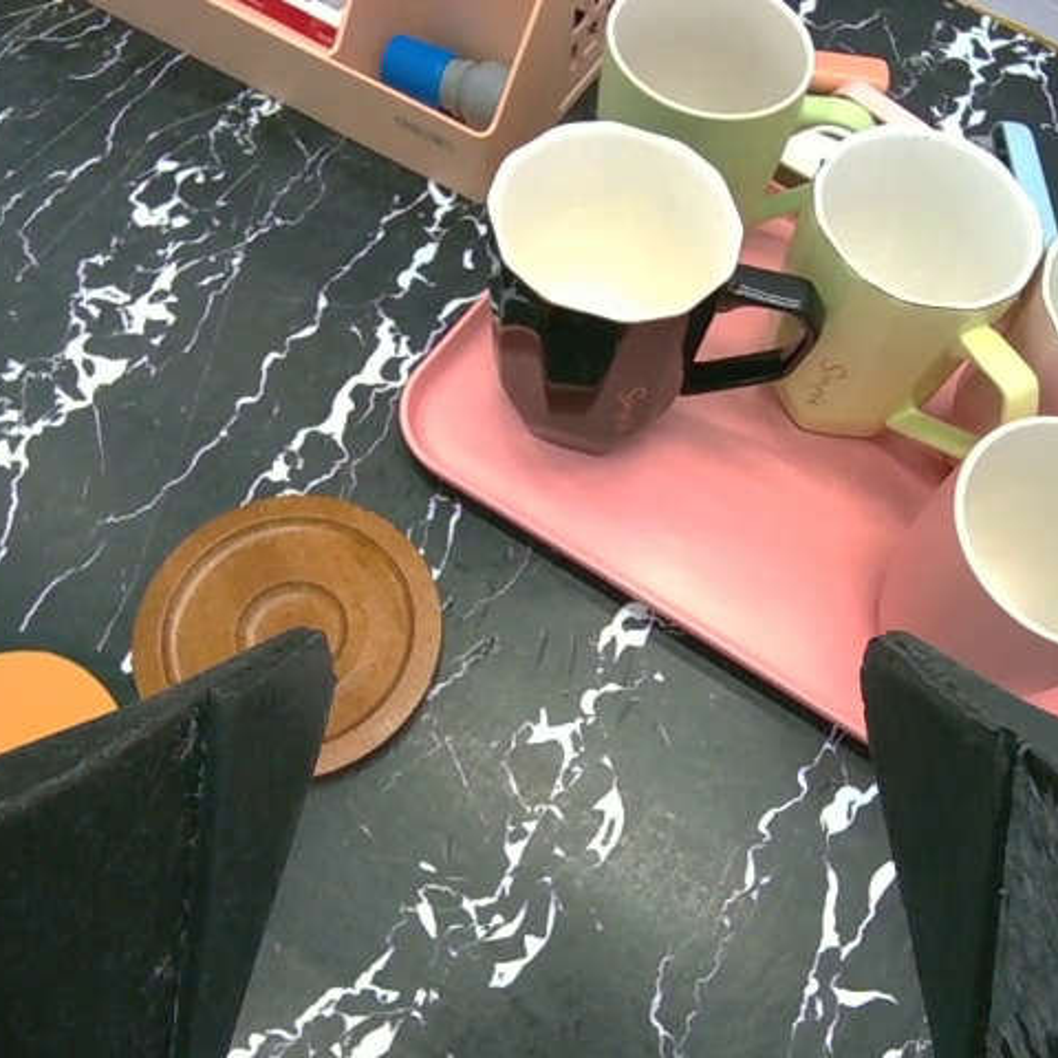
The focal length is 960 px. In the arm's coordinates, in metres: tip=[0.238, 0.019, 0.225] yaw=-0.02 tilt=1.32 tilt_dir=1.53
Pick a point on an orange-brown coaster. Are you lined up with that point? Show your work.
Orange-brown coaster: at (298, 563)
Spot straight below the gripper: (546, 843)
Gap right in the picture ≈ -0.098 m
Gap up in the picture ≈ 0.099 m
Picture right, in the arm's axes = (cos(yaw), sin(yaw)) = (cos(-0.02), sin(-0.02)) = (1.000, -0.020)
Picture up, in the arm's axes = (-sin(yaw), cos(yaw)) = (0.020, 1.000)
Move = gap right × picture right + gap up × picture up = -0.098 × (1.000, -0.020) + 0.099 × (0.020, 1.000) = (-0.096, 0.101) m
Goal = tip + move = (0.238, 0.019) + (-0.096, 0.101) = (0.142, 0.120) m
Length of the move = √((-0.096)² + 0.101²) = 0.139 m
Lined up (within 0.02 m)? 0.139 ≥ 0.02, so no
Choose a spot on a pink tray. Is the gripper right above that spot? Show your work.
Pink tray: at (732, 519)
Spot straight below the gripper: (546, 843)
Gap right in the picture ≈ 0.072 m
Gap up in the picture ≈ 0.129 m
Picture right, in the arm's axes = (cos(yaw), sin(yaw)) = (cos(-0.02), sin(-0.02)) = (1.000, -0.020)
Picture up, in the arm's axes = (-sin(yaw), cos(yaw)) = (0.020, 1.000)
Move = gap right × picture right + gap up × picture up = 0.072 × (1.000, -0.020) + 0.129 × (0.020, 1.000) = (0.075, 0.128) m
Goal = tip + move = (0.238, 0.019) + (0.075, 0.128) = (0.313, 0.147) m
Length of the move = √(0.075² + 0.128²) = 0.148 m
Lined up (within 0.02 m)? 0.148 ≥ 0.02, so no
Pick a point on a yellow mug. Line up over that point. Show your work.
Yellow mug: at (915, 247)
Spot straight below the gripper: (546, 843)
Gap right in the picture ≈ 0.126 m
Gap up in the picture ≈ 0.201 m
Picture right, in the arm's axes = (cos(yaw), sin(yaw)) = (cos(-0.02), sin(-0.02)) = (1.000, -0.020)
Picture up, in the arm's axes = (-sin(yaw), cos(yaw)) = (0.020, 1.000)
Move = gap right × picture right + gap up × picture up = 0.126 × (1.000, -0.020) + 0.201 × (0.020, 1.000) = (0.130, 0.198) m
Goal = tip + move = (0.238, 0.019) + (0.130, 0.198) = (0.368, 0.217) m
Length of the move = √(0.130² + 0.198²) = 0.237 m
Lined up already (within 0.02 m)? 0.237 ≥ 0.02, so no
